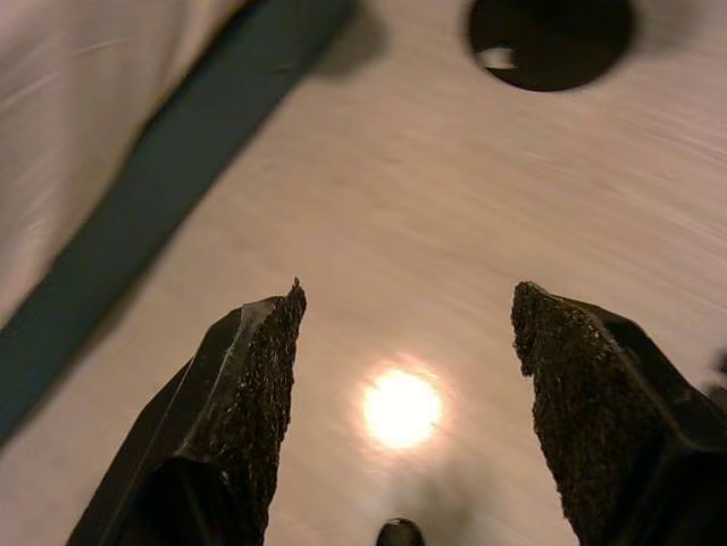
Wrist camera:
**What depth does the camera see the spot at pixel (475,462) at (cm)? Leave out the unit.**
63.7

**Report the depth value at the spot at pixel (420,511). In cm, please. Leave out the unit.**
62.3

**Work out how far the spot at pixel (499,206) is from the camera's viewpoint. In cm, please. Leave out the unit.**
82.7

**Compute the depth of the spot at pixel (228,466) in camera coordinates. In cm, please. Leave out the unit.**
6.3

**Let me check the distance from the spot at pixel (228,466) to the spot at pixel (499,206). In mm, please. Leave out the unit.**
821

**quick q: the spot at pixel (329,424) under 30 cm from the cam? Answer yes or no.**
no

